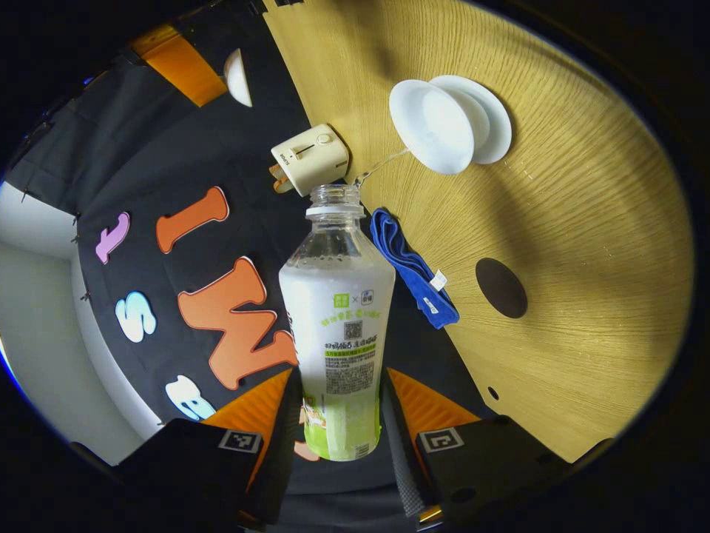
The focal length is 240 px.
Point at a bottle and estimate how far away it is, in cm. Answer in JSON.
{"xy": [336, 275], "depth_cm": 9.0}
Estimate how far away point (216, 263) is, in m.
0.57
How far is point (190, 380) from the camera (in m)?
0.53
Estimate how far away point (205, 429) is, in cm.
6.1
